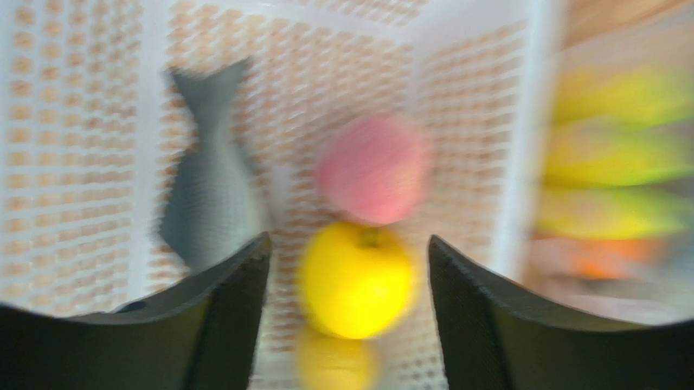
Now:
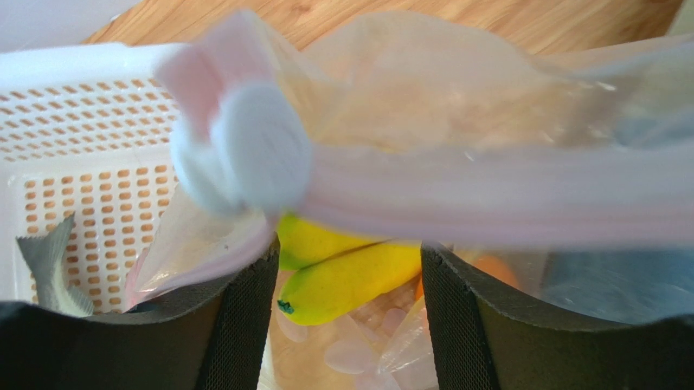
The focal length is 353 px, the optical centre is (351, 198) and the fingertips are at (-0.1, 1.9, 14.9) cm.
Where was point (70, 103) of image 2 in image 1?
out of view
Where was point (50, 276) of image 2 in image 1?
[213, 124]
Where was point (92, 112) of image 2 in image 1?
out of view
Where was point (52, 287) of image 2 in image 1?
[214, 138]
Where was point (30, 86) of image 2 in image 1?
out of view
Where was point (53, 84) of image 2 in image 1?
out of view
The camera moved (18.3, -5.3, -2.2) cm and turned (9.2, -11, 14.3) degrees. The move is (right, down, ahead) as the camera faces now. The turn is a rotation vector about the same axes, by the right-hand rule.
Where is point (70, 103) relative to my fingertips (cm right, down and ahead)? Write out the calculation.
Match in image 1: out of view, so can't triangulate
Depth: about 23.6 cm
Right of the camera: about -19.1 cm
Down from the camera: about -6.4 cm
Offset = (right, down, depth) - fingertips = (-19.1, -6.4, 23.6) - (-0.1, 1.9, 14.9) = (-19.0, -8.3, 8.7) cm
Between the fingers? no
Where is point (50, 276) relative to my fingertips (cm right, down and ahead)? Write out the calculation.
Match in image 1: (213, 124)
Lens distortion: small
With the camera's turn undone = (213, 124) rotated by (-9.2, 11, -14.3) degrees = (281, 209)
Disparity in x = 281 - 50 = 231 px
Pixels from centre = 281 - 351 = -70 px
Depth = (focal length * move right - pixels from centre * move ahead) / disparity = (353 * 18.3 - (-70) * (-2.2)) / 231 = (6459.9 - 154) / 231 = 6305.9 / 231 = 27.3 cm
Right of the camera: about -23.6 cm
Down from the camera: about 6.1 cm
Offset = (right, down, depth) - fingertips = (-23.6, 6.1, 27.3) - (-0.1, 1.9, 14.9) = (-23.5, 4.2, 12.4) cm
Between the fingers? no
